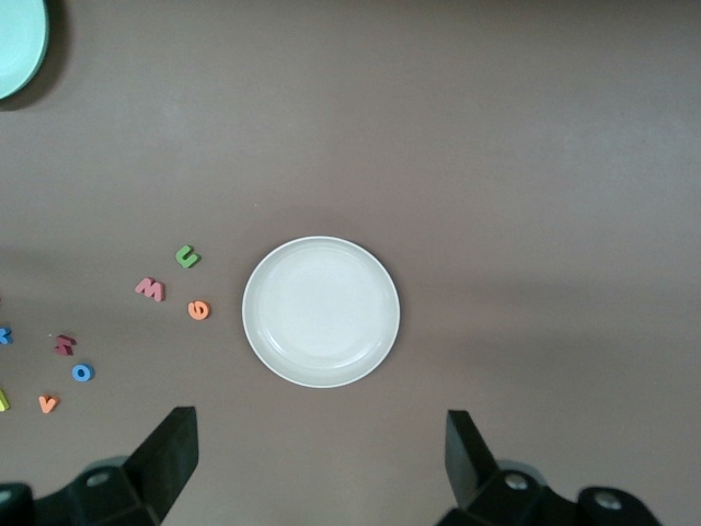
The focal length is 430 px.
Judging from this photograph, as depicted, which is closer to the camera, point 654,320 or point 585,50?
point 585,50

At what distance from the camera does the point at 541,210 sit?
525 millimetres

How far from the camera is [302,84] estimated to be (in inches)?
20.07

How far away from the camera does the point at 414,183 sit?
525 mm

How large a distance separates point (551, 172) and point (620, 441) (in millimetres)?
379

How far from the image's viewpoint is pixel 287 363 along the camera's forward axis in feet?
1.854

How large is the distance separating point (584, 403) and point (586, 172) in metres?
0.306

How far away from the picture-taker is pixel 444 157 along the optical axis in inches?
20.41

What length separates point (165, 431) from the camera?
13.0 centimetres

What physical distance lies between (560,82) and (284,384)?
1.691ft

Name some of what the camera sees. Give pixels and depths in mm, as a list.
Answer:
- beige plate (322, 312): 554 mm

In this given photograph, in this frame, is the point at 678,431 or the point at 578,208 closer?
the point at 578,208

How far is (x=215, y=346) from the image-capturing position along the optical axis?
1.884 feet

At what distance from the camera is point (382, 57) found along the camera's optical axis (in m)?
0.501

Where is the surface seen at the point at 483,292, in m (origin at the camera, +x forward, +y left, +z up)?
(0.546, -0.168, -0.035)

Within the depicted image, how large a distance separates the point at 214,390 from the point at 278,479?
6.32 inches

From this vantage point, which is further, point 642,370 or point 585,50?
point 642,370

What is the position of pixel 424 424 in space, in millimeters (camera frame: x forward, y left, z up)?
(581, -98, -220)
